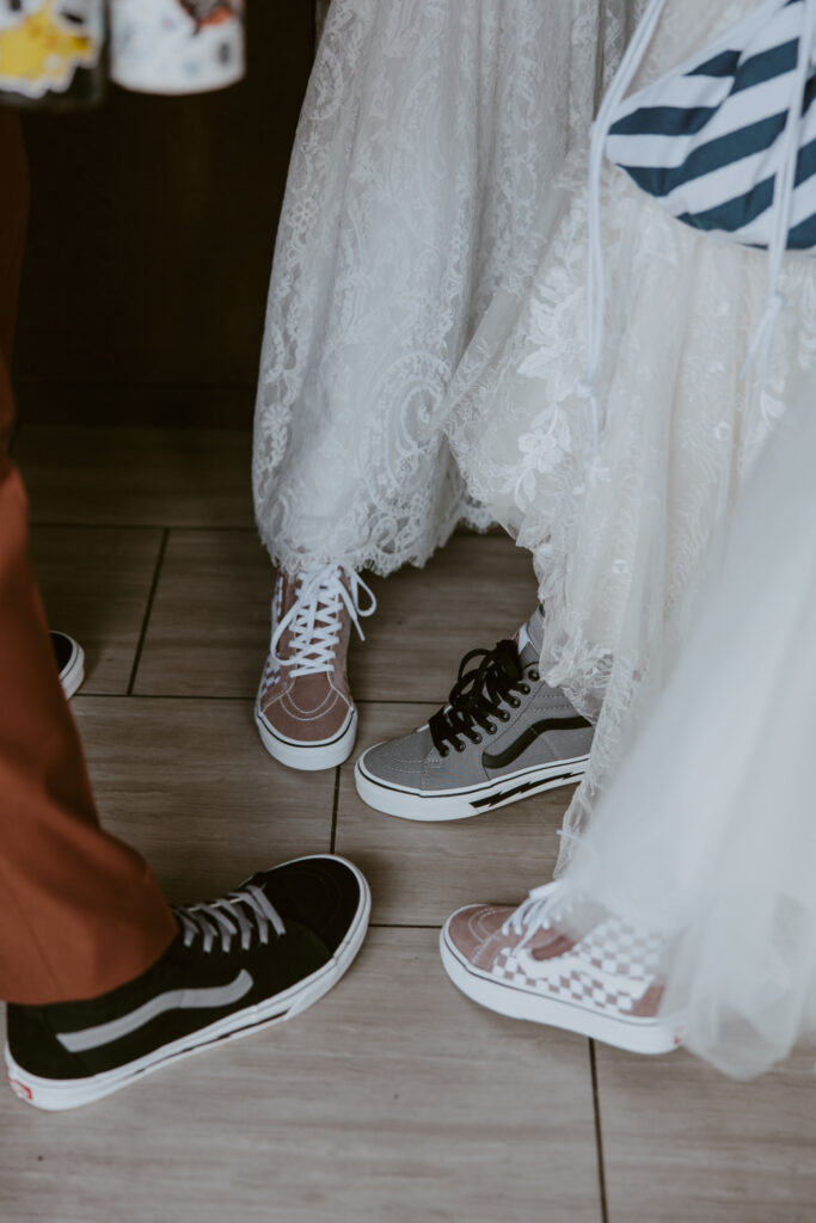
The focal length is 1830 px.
the gray and black high-top sneaker at column 482, row 741 broader than 0.078 metres
Yes or no?
Answer:
yes
Which is at less depth: the pink suede high-top sneaker at column 311, row 668 or the white rubber sole at column 559, row 1008?
Answer:
white rubber sole
what is distance between the white rubber sole at column 559, row 1008 and the pink suede high-top sneaker at column 311, row 668
Use meters. Number only.
Answer:
0.44
